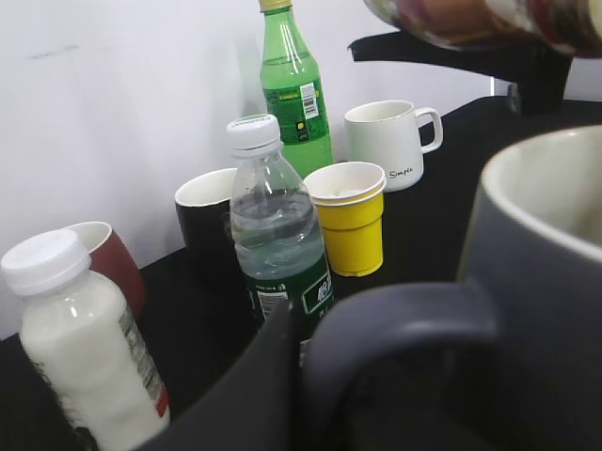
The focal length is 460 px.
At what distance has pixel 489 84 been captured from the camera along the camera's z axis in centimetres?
83.6

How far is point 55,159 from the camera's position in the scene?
1.392ft

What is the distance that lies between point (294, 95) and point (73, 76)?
0.20m

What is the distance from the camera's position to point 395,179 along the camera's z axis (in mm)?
549

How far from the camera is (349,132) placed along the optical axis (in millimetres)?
560

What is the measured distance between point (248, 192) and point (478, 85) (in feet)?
2.20

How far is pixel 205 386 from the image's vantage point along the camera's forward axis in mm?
317

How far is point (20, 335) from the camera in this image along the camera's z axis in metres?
0.25

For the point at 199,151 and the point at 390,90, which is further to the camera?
the point at 390,90

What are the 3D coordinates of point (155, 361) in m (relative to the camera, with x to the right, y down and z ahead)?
(-0.110, 0.115, 0.352)

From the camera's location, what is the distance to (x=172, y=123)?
0.49m

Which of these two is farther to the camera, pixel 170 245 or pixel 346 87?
pixel 346 87

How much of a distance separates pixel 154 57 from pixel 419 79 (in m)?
0.42

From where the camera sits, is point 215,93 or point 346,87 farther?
point 346,87

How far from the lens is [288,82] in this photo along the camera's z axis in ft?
1.50

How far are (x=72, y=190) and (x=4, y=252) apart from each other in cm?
7.8

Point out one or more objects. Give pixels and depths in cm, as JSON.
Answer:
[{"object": "white mug", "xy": [387, 142], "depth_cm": 53.4}, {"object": "black cup", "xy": [204, 221], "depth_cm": 39.8}, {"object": "green soda bottle", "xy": [293, 94], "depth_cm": 46.1}, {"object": "yellow cup", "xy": [349, 217], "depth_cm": 37.6}]

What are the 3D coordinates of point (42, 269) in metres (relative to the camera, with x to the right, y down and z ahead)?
(-0.126, 0.029, 0.229)
